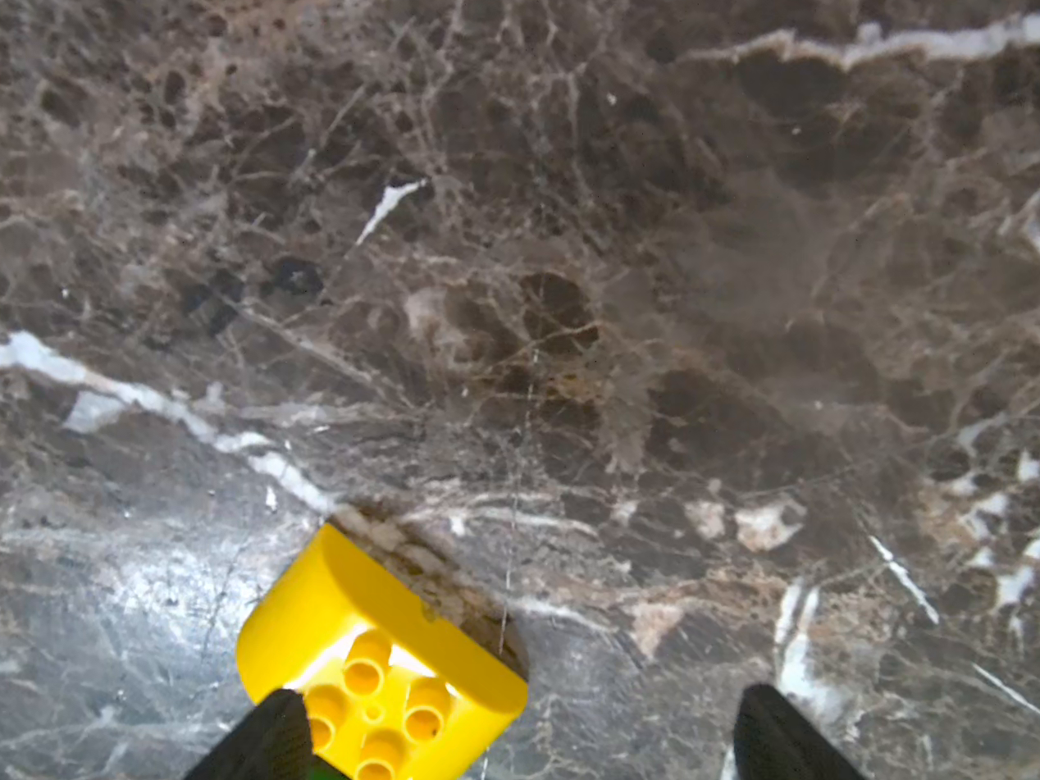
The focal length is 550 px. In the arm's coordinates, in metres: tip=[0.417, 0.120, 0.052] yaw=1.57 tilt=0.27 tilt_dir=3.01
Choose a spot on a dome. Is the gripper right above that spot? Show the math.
Dome: pixel (383, 673)
Where the gripper would land: (519, 593)
Gap right in the image ≈ -0.029 m
Gap up in the image ≈ -0.005 m
Image right, in the arm's axes = (cos(yaw), sin(yaw)) = (cos(1.57), sin(1.57)) = (0.001, 1.000)
Image up, in the arm's axes = (-sin(yaw), cos(yaw)) = (-1.000, 0.001)
Move = gap right × image right + gap up × image up = -0.029 × (0.001, 1.000) + (-0.005) × (-1.000, 0.001) = (0.005, -0.029) m
Target = tip + move = (0.417, 0.120) + (0.005, -0.029) = (0.422, 0.091) m
Distance to move = √(0.005² + (-0.029)²) = 0.029 m
Lined up (within 0.02 m)? 0.029 ≥ 0.02, so no
